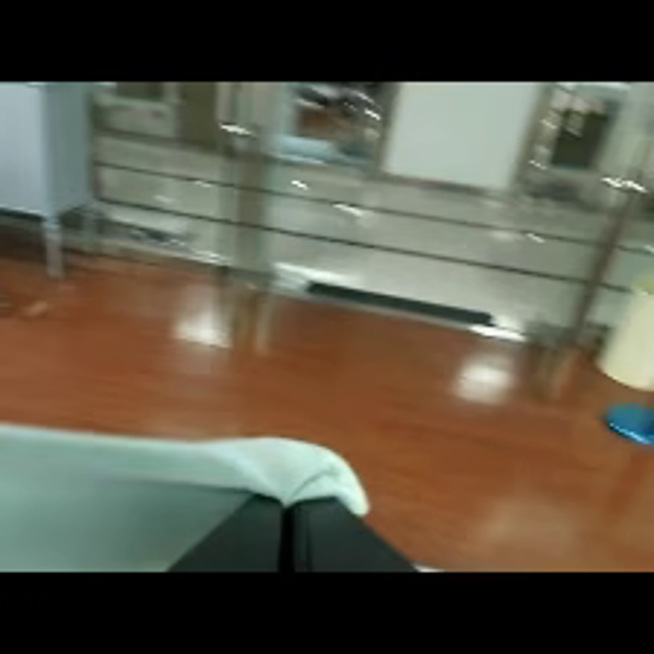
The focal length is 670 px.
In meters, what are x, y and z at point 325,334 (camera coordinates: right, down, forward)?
(0.092, -0.065, 1.487)

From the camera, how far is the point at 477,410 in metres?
1.279

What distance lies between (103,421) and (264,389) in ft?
1.000

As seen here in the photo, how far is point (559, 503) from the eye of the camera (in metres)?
1.068

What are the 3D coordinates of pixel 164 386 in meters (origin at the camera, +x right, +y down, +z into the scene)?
(-0.227, 0.045, 1.273)

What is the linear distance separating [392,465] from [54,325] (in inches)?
31.05

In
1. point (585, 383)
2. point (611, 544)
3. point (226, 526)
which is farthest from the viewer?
point (585, 383)

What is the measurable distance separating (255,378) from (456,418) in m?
0.392

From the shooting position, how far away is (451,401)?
129.5 centimetres

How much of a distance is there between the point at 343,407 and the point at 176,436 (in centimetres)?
31.7

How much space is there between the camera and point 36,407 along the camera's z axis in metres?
1.190

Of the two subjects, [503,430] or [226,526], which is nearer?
[226,526]

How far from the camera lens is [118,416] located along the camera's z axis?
118.3 cm

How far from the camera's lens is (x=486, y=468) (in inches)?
44.43

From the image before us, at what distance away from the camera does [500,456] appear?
3.804 ft

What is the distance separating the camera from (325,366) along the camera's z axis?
1372 millimetres

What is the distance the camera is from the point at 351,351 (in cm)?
142.8

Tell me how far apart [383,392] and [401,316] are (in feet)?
1.095

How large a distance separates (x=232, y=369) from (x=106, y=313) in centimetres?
35.3

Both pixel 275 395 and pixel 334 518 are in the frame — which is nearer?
pixel 334 518

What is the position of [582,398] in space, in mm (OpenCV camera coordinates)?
(596, 70, 1339)

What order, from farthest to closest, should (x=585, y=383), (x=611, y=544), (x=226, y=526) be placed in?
(x=585, y=383) > (x=611, y=544) > (x=226, y=526)

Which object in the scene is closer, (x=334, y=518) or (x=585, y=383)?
(x=334, y=518)
